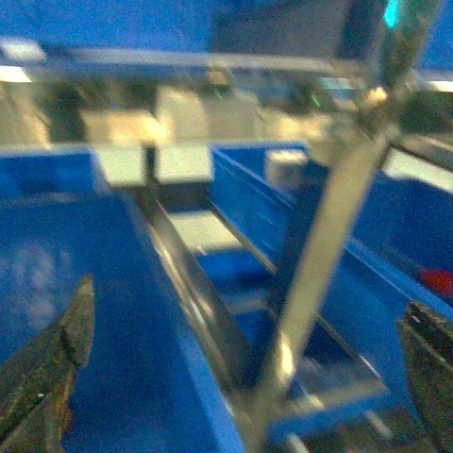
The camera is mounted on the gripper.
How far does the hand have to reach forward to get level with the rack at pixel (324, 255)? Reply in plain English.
Counting only the direction the gripper points, the rack at pixel (324, 255) is ahead of the jaw tips by 19 cm.
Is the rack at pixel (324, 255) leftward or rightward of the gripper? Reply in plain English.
Relative to the end effector, the rack at pixel (324, 255) falls on the right.
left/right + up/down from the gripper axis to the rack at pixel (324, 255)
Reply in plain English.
The in-plane displacement from the gripper axis to the rack at pixel (324, 255) amounts to 9 cm to the right and 10 cm down.
